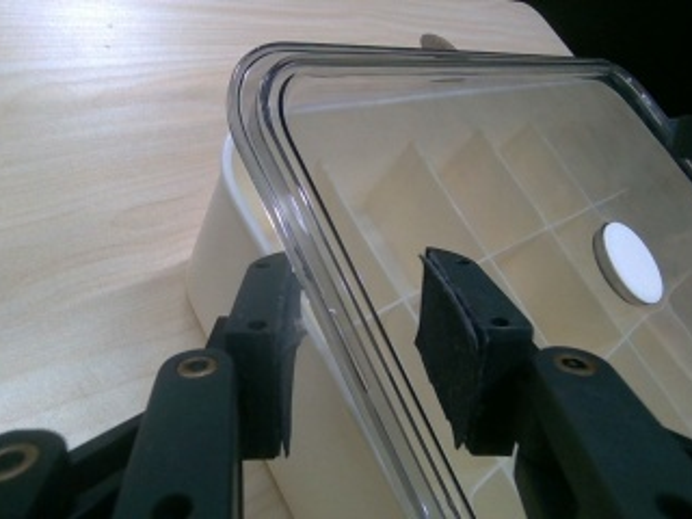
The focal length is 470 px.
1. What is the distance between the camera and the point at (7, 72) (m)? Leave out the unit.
0.190
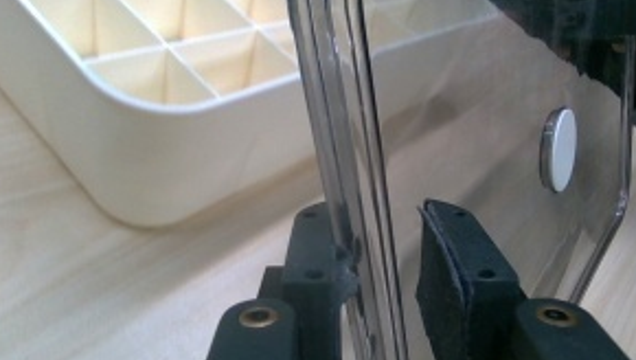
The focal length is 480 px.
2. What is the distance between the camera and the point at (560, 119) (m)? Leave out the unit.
0.242
